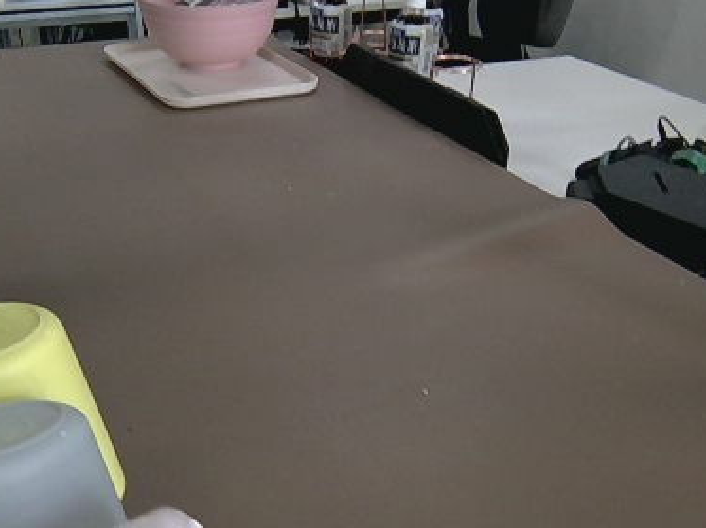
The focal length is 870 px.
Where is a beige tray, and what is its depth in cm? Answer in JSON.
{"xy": [269, 74], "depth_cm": 120.5}
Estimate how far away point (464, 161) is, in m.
0.95
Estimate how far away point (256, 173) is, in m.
0.91
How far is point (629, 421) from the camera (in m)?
0.56
